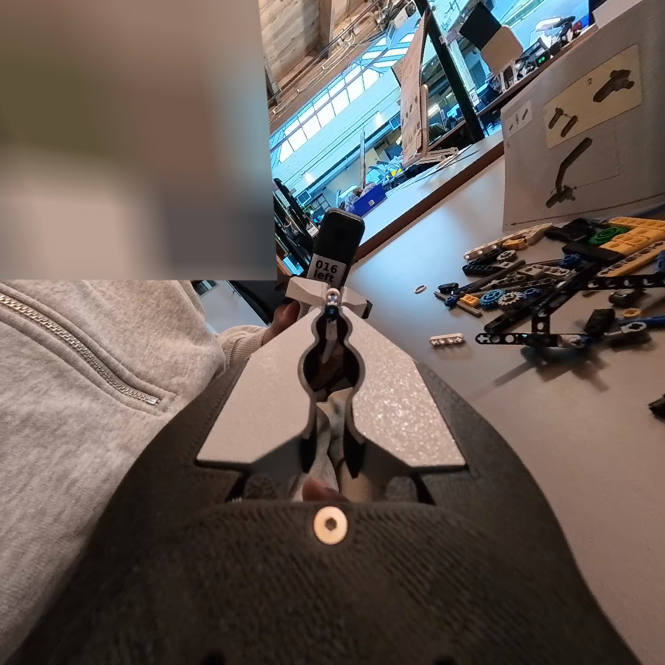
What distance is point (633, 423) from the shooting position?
11.8 cm

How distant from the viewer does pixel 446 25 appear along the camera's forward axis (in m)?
4.968

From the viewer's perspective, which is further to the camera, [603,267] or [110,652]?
[603,267]

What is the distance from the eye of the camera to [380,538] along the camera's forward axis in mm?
48

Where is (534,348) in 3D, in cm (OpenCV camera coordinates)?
(13.2, 1.0, 18.2)

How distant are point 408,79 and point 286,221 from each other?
806 millimetres

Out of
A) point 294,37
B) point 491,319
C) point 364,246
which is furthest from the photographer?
point 294,37

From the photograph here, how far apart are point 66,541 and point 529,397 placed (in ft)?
0.722

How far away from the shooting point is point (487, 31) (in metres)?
2.047

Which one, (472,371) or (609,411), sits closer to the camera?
(609,411)

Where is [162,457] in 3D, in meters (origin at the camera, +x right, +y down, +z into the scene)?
(-0.040, 0.029, 0.065)

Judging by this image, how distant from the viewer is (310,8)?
4062 mm

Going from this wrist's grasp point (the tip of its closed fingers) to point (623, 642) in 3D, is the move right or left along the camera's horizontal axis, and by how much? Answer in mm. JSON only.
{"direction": "right", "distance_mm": 43}

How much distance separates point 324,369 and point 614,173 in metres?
0.289

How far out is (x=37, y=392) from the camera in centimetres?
12.5

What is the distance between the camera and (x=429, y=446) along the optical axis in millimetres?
68

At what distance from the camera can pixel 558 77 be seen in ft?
0.757

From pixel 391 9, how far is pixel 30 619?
6.957 m

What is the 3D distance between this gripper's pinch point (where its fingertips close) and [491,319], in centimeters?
15.4

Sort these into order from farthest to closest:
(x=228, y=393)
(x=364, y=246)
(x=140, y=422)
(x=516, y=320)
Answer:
(x=364, y=246)
(x=516, y=320)
(x=140, y=422)
(x=228, y=393)

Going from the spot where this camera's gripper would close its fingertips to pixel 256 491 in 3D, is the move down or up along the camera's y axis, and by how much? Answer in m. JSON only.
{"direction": "down", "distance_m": 0.047}

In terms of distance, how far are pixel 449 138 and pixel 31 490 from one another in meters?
4.911

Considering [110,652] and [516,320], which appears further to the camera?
[516,320]

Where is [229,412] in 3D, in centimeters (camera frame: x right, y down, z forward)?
(-2.8, 2.2, 7.6)

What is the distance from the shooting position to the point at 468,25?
206.6cm

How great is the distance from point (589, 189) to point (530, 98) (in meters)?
0.113

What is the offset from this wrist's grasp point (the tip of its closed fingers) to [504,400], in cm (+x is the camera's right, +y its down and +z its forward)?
(10.1, 5.4, 1.2)
